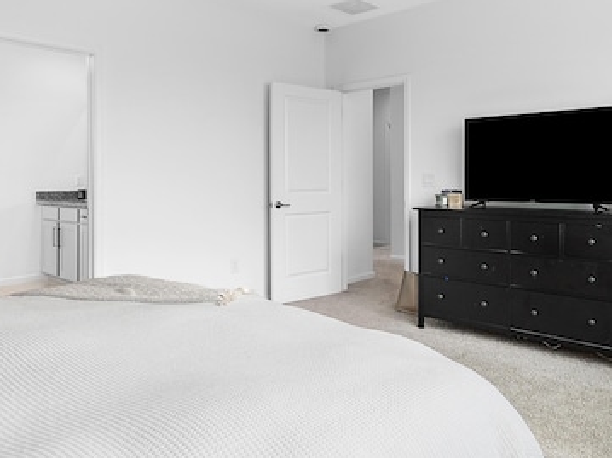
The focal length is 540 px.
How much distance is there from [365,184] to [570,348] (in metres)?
3.45

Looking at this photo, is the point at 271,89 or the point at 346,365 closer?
the point at 346,365

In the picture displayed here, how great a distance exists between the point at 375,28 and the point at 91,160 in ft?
8.67

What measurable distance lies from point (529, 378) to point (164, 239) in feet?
9.12

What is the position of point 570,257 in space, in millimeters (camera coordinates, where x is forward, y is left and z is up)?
(3153, -1598, -175)

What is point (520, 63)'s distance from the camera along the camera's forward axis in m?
3.76

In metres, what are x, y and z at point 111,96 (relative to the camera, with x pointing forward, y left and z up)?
(3.98, 1.37, 0.96)

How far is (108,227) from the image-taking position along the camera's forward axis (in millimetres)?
4049

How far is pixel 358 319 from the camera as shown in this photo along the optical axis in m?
4.34

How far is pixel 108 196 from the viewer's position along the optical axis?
4.03 m

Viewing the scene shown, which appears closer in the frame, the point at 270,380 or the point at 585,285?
the point at 270,380

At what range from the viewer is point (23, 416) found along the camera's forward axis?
3.71 feet

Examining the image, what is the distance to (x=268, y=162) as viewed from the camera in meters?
4.90

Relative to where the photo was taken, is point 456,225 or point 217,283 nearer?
point 456,225

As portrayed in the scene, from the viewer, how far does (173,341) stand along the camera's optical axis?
156 centimetres

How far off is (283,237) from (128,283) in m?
2.63

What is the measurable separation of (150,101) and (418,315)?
2576mm

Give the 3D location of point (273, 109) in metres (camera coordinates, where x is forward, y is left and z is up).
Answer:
(4.73, 0.27, 1.05)

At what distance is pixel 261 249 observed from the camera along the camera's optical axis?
4.94 meters

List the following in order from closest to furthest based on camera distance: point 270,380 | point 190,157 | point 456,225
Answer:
point 270,380 < point 456,225 < point 190,157

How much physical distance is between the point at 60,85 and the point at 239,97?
8.60ft

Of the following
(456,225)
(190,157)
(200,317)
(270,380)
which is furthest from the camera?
(190,157)

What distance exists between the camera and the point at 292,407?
110cm
